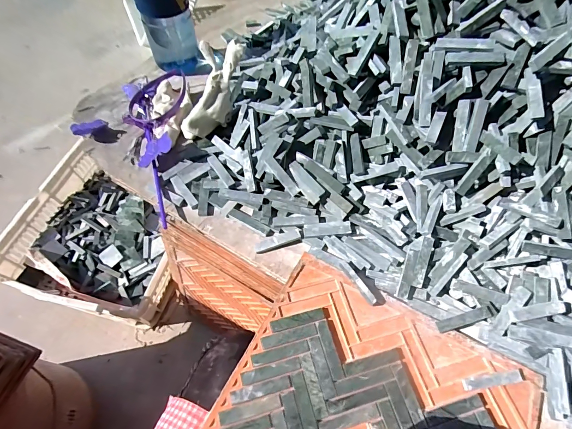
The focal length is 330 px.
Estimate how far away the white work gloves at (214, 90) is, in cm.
49.4
